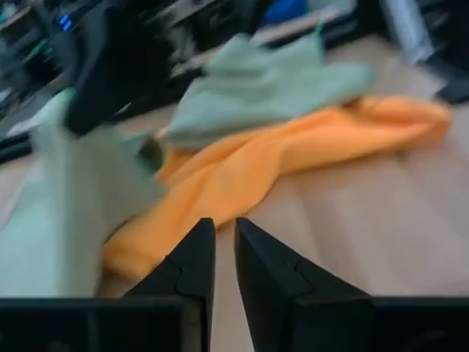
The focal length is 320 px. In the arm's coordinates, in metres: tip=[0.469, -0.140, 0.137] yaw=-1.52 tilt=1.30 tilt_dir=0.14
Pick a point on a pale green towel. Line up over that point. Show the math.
Pale green towel: at (266, 86)
Going straight down, the gripper lands: below the picture
Error right in the picture ≈ 0.055 m
Error up in the picture ≈ 0.316 m
Picture right, in the arm's axes = (cos(yaw), sin(yaw)) = (cos(-1.52), sin(-1.52)) = (0.051, -0.999)
Picture up, in the arm's axes = (-sin(yaw), cos(yaw)) = (0.999, 0.051)
Move = error right × picture right + error up × picture up = 0.055 × (0.051, -0.999) + 0.316 × (0.999, 0.051) = (0.318, -0.039) m
Goal = tip + move = (0.469, -0.140) + (0.318, -0.039) = (0.787, -0.179) m
Distance to move = √(0.318² + (-0.039)²) = 0.320 m
Lined up before moving (within 0.02 m)? 0.320 ≥ 0.02, so no
